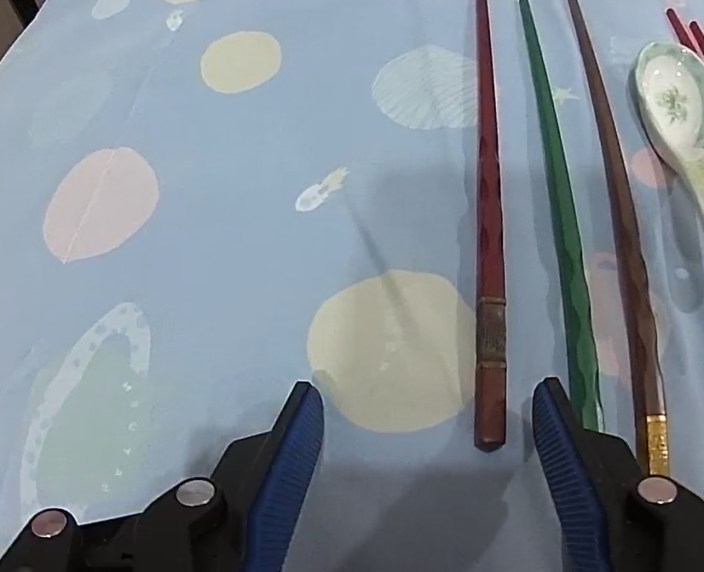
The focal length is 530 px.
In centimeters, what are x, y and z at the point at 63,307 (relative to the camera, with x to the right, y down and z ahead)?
(-9.2, 0.8, 14.8)

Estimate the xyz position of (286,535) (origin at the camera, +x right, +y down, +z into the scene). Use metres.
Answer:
(-0.013, 0.047, 0.090)

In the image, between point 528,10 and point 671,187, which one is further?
point 528,10

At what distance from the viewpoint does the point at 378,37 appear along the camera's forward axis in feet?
0.651

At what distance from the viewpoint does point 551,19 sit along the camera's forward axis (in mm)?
200

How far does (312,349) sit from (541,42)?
15.8cm

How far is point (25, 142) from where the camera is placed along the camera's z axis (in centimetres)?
18.5

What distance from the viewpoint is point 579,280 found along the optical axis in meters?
0.141

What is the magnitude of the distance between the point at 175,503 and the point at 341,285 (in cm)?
8.3

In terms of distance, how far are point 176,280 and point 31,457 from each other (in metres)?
0.071

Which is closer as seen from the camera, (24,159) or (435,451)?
(435,451)

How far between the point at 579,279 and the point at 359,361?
0.068 meters

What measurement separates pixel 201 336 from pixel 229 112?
87mm

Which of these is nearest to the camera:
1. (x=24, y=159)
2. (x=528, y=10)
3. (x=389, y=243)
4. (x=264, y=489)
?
(x=264, y=489)

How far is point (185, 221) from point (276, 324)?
4.9cm

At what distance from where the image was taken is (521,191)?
159 millimetres

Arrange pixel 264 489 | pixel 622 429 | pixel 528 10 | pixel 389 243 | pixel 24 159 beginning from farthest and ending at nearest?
pixel 528 10 → pixel 24 159 → pixel 389 243 → pixel 622 429 → pixel 264 489

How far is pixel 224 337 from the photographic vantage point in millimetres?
142

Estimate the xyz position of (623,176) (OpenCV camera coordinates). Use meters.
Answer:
(0.091, -0.036, 0.157)

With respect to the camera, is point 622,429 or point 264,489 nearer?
point 264,489

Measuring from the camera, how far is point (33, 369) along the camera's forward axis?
139 mm

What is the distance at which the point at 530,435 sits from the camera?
0.124m

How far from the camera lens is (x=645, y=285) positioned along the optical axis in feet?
0.455
